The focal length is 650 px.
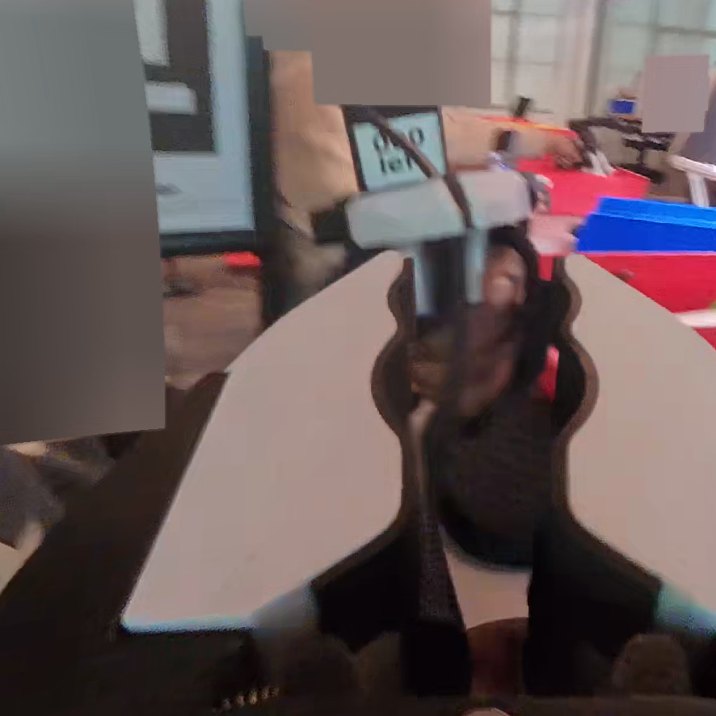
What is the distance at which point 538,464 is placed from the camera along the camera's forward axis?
43.0 cm

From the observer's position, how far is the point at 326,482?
0.081 m

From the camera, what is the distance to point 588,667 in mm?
273

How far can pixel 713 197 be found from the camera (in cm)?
126.3

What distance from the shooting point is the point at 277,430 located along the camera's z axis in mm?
89

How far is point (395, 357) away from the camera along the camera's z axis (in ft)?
0.331

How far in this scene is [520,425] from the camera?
475 millimetres

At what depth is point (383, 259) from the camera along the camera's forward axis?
122 mm

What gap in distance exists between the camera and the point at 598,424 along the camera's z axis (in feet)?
0.268
